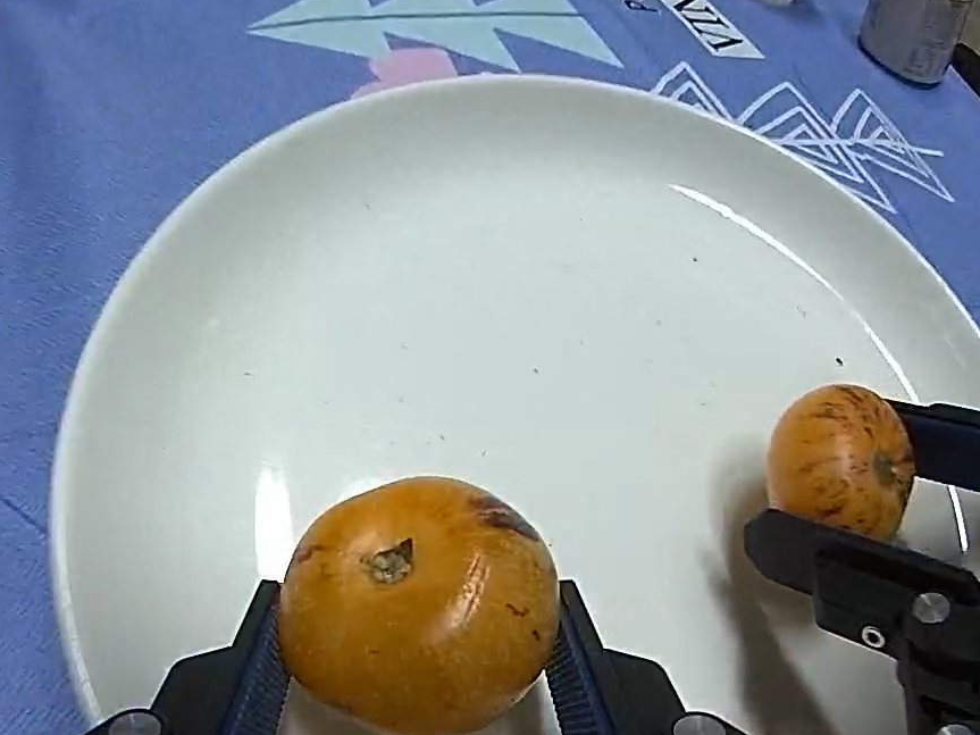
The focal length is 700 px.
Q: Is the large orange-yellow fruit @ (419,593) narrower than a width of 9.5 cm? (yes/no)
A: Yes
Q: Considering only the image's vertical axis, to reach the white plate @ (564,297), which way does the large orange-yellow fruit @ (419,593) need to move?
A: Up
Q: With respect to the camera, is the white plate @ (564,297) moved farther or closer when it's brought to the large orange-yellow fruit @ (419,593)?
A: Closer
